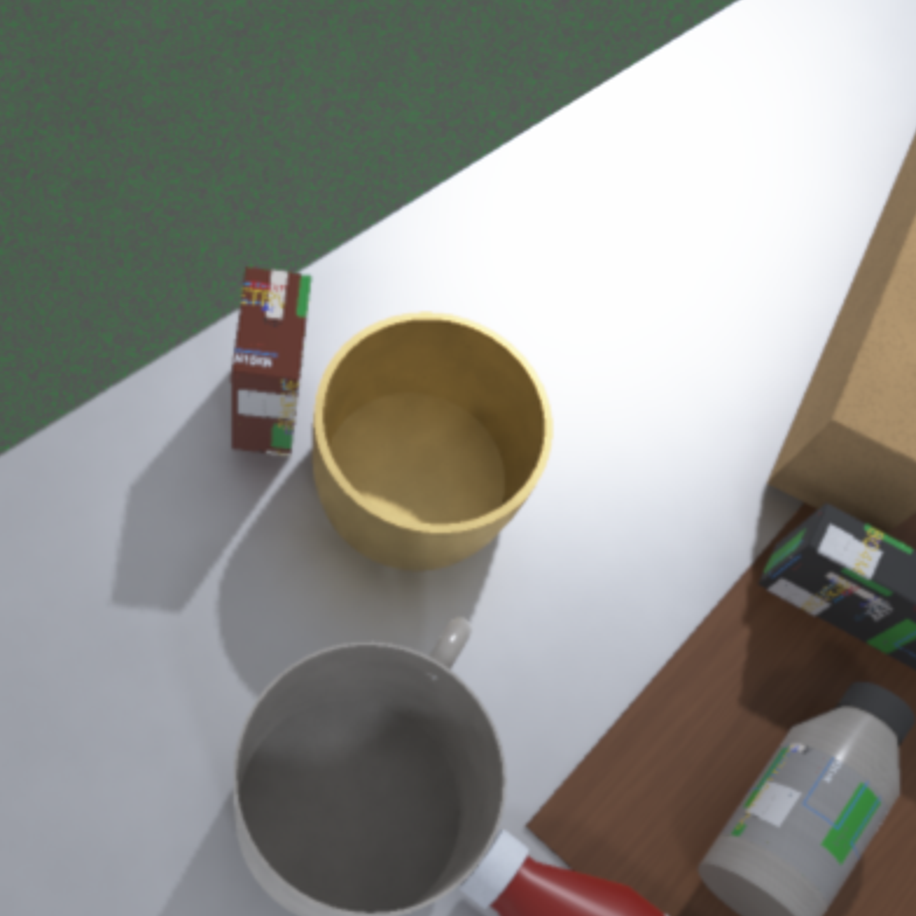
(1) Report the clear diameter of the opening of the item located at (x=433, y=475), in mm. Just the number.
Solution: 94
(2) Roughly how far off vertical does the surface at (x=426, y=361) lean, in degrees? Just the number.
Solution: 5
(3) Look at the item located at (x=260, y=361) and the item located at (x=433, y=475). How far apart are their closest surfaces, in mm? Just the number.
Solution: 8
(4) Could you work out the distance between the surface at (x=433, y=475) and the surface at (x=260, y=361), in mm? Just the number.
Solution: 114
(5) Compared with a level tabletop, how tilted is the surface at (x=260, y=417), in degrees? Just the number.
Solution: 90
